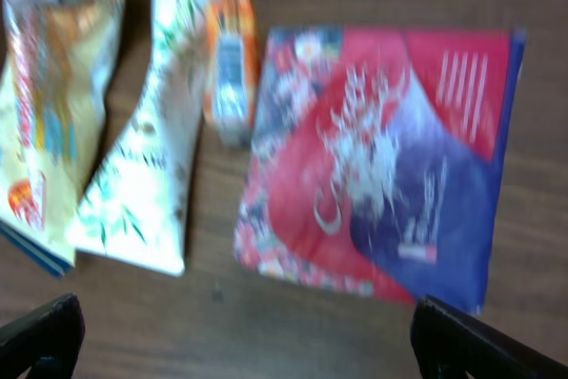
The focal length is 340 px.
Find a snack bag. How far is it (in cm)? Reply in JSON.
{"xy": [370, 199], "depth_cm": 15.6}
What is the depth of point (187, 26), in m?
0.188
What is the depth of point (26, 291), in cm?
25.5
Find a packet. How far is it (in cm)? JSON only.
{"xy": [127, 226], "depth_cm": 21.0}
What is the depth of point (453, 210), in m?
0.150
